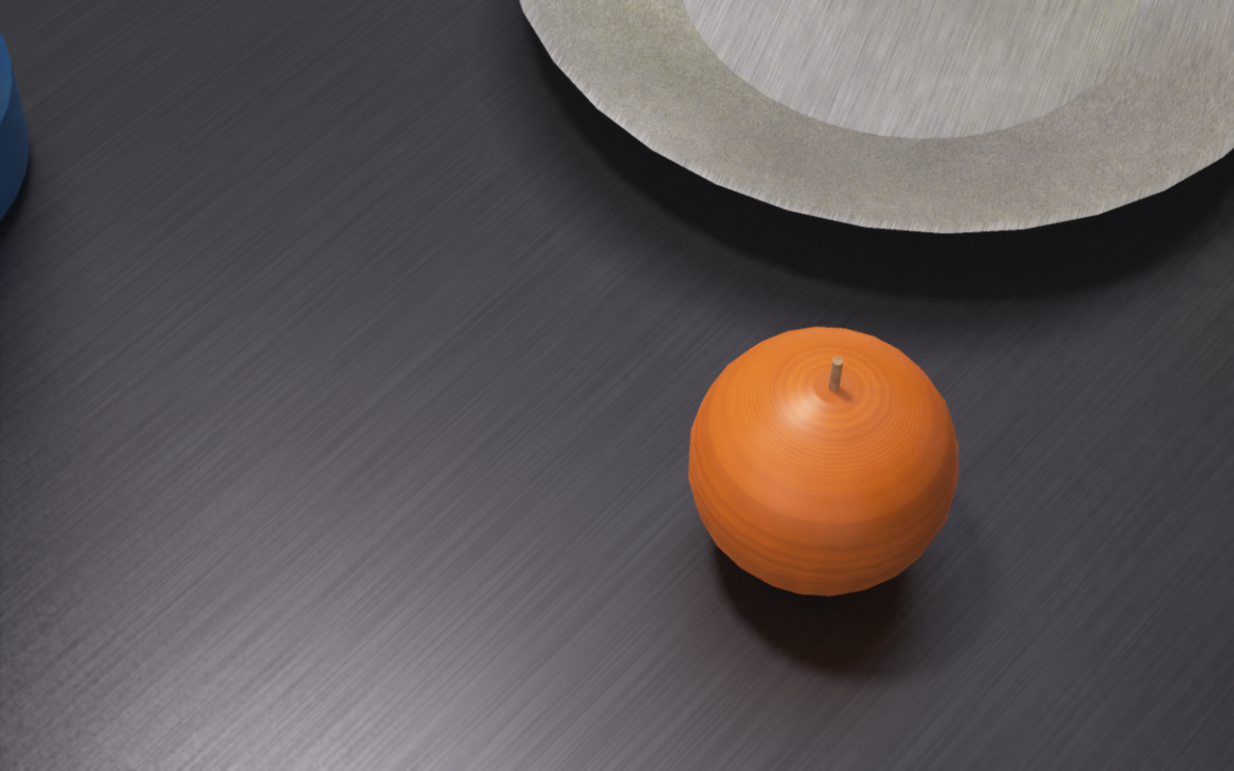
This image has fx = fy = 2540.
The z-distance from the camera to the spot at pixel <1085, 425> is 65 cm.
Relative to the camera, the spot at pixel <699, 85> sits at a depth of 70 cm.
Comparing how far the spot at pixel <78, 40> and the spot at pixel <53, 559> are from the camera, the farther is the spot at pixel <78, 40>.
